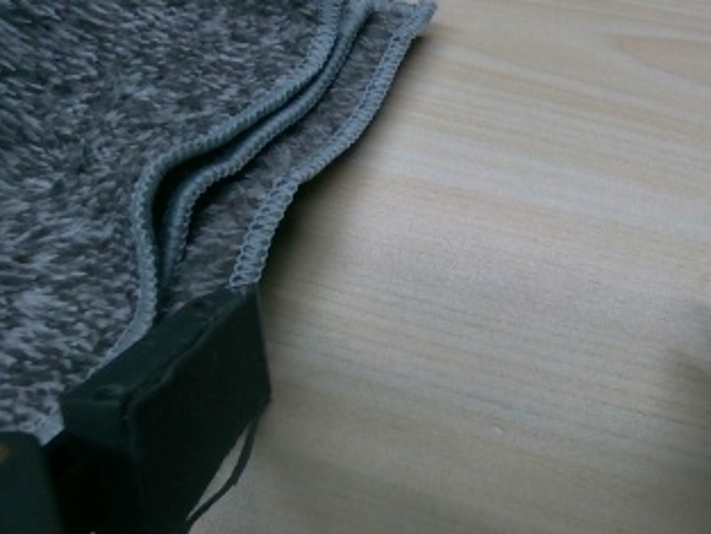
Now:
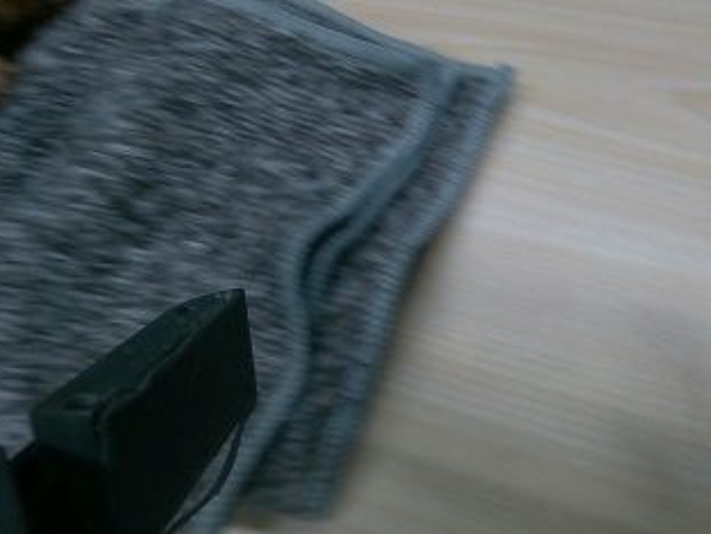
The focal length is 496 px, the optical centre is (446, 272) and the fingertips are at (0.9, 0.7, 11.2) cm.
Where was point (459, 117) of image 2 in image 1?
[371, 51]
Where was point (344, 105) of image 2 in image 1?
[233, 30]
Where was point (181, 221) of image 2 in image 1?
[20, 153]
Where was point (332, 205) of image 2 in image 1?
[204, 132]
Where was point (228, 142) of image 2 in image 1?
[89, 66]
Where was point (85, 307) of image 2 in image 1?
out of view
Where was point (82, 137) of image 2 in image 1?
out of view
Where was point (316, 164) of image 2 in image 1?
[196, 93]
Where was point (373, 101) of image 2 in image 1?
[268, 26]
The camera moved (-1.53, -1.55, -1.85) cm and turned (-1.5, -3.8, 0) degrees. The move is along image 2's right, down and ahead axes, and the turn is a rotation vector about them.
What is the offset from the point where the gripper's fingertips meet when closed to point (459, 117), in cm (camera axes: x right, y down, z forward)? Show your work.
Match in image 1: (371, 51)
Lens distortion: small
Corrected for the turn = (371, 51) rotated by (1.5, 3.8, 0) degrees = (404, 37)
Disparity in y = 37 - 117 = -80 px
Pixels from centre = 37 - 272 = -235 px
Depth = (focal length * move down - pixels from centre * move ahead) / disparity = (496 * (-1.55) - (-235) * (-1.85)) / (-80) = (-768.8 - 434.75) / (-80) = -1203.55 / (-80) = 15.0 cm
Right of the camera = (x - centre x) * depth / focal length = (459 - 446) * 15.0 / 496 = 0.4 cm
Down from the camera = (y - centre y) * depth / focal length = (117 - 272) * 15.0 / 496 = -4.7 cm
Offset = (right, down, depth) - fingertips = (0.4, -4.7, 15.0) - (0.9, 0.7, 11.2) = (-0.5, -5.4, 3.8) cm
Would the fingertips close on that exact spot? no
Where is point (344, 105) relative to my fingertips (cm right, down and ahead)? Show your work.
Match in image 1: (233, 30)
Lens distortion: small
Corrected for the turn = (233, 30) rotated by (1.5, 3.8, 0) degrees = (268, 20)
Disparity in y = 20 - 105 = -85 px
Pixels from centre = 20 - 272 = -252 px
Depth = (focal length * move down - pixels from centre * move ahead) / disparity = (496 * (-1.55) - (-252) * (-1.85)) / (-85) = (-768.8 - 466.2) / (-85) = -1235 / (-85) = 14.5 cm
Right of the camera = (x - centre x) * depth / focal length = (344 - 446) * 14.5 / 496 = -3.0 cm
Down from the camera = (y - centre y) * depth / focal length = (105 - 272) * 14.5 / 496 = -4.9 cm
Offset = (right, down, depth) - fingertips = (-3.0, -4.9, 14.5) - (0.9, 0.7, 11.2) = (-3.9, -5.6, 3.3) cm
Would the fingertips close on that exact spot? no
